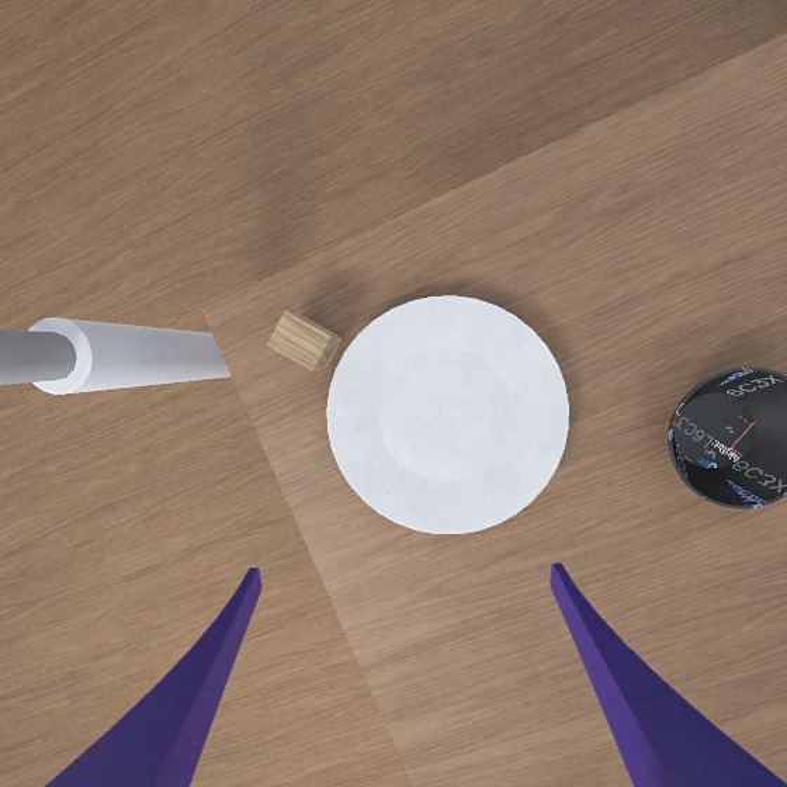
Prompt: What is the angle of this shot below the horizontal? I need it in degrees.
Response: about 83 deg

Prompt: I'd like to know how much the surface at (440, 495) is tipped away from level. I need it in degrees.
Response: about 17 deg

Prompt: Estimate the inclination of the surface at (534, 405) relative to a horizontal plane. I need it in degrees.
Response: about 18 deg

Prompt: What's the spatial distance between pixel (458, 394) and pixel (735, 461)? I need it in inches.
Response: about 11.9 inches

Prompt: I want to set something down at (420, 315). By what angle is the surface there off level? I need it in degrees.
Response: about 18 deg

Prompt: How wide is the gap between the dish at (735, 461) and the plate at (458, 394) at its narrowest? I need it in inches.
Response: about 3.6 inches

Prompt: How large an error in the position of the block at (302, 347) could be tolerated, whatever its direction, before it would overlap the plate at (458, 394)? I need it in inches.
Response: about 0.5 inches

